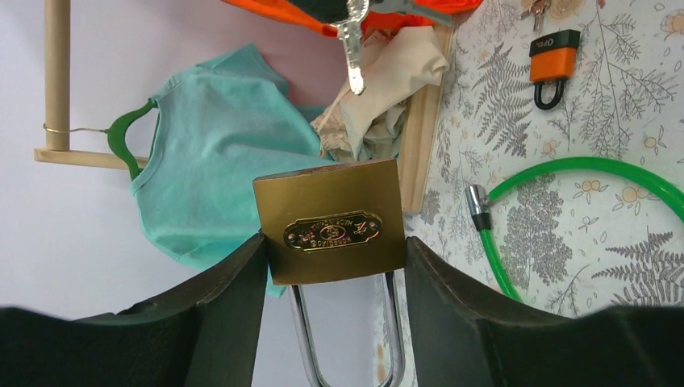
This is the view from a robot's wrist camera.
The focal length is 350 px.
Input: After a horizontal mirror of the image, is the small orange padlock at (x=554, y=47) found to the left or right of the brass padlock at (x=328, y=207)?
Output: Left.
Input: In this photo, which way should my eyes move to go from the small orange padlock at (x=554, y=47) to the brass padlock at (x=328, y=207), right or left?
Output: Left.
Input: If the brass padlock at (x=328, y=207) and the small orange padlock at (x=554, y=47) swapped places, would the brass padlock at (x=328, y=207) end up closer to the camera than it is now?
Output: No.
